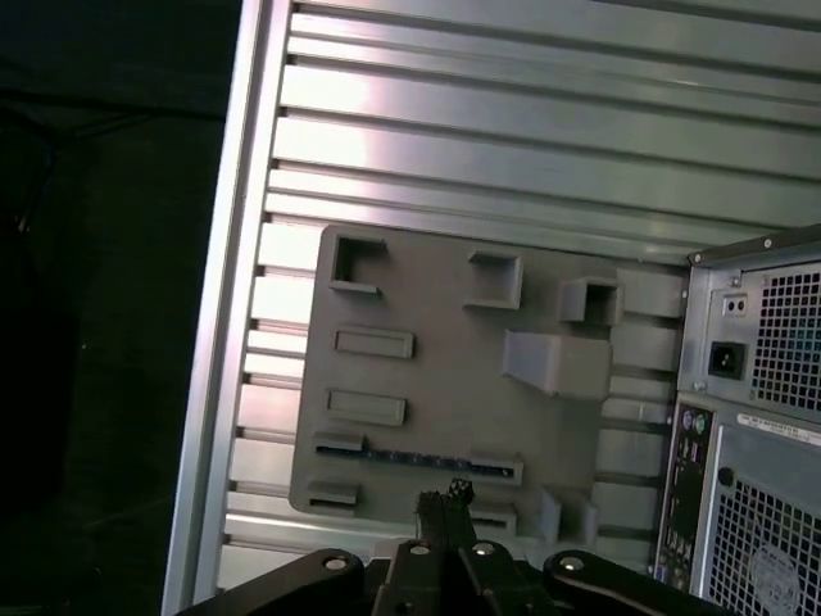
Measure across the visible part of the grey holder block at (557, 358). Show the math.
Actual size ≈ 2.7 cm
Edges: (554, 395), (559, 336)
Apparent size = √((559 - 554)² + (395 - 336)²) = 59 px
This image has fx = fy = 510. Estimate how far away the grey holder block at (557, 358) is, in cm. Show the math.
Depth = focal length × actual size / apparent size = 510 × 2.7 / 59 = 23.3 cm
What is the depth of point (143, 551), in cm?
115.1
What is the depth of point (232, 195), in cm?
37.4
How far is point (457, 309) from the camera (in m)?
0.37
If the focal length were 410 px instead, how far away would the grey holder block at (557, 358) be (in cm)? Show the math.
Depth = focal length × actual size / apparent size = 410 × 2.7 / 59 = 18.8 cm
